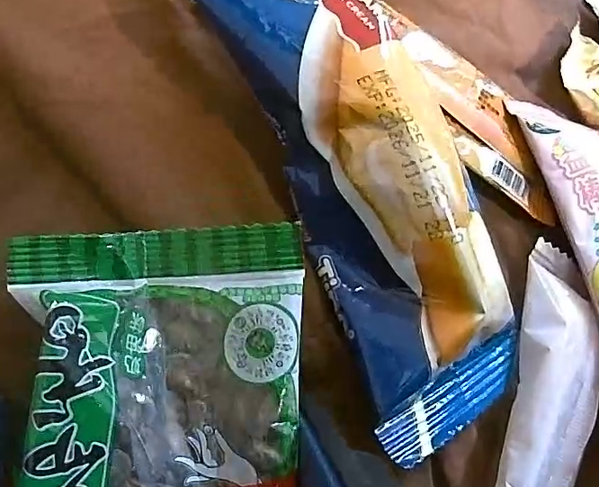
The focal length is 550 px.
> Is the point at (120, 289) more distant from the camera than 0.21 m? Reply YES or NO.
NO.
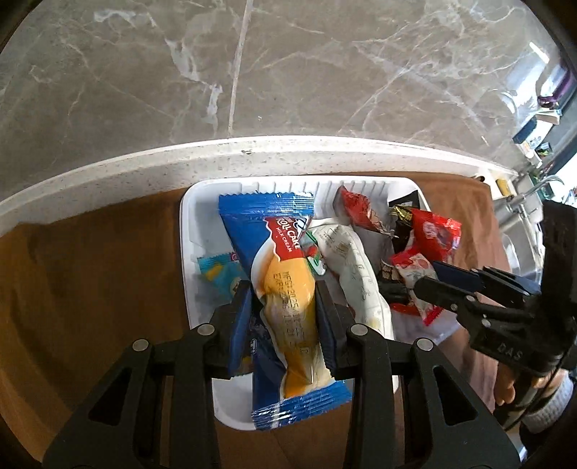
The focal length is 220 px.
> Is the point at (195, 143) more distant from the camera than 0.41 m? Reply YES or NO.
NO.
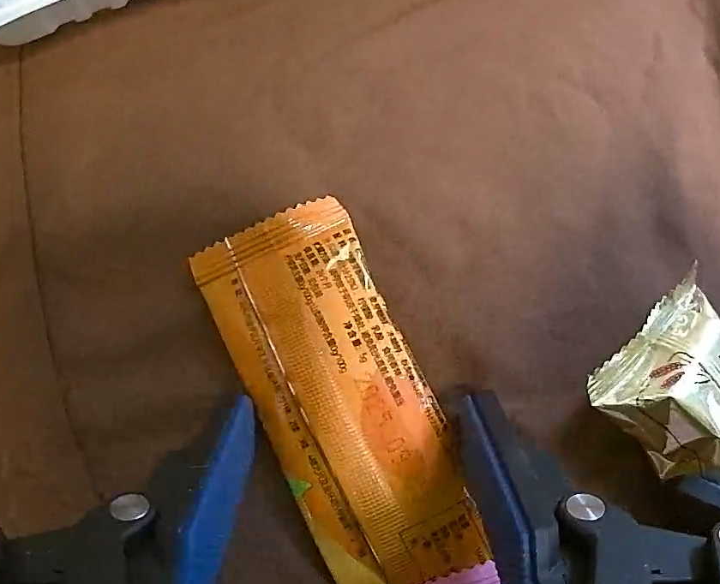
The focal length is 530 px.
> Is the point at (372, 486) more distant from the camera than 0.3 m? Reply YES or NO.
NO.
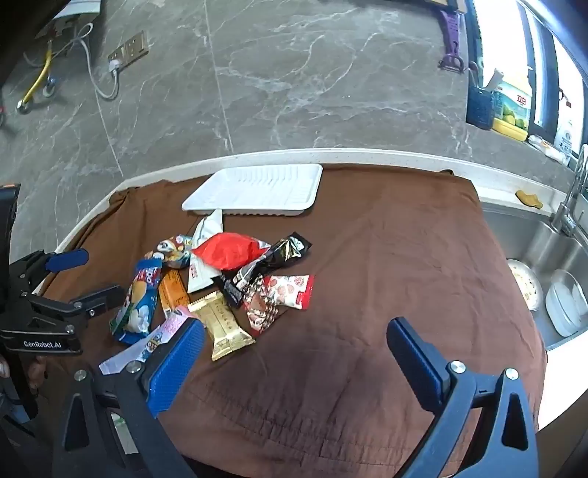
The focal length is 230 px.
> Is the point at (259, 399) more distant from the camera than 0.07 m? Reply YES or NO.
YES.
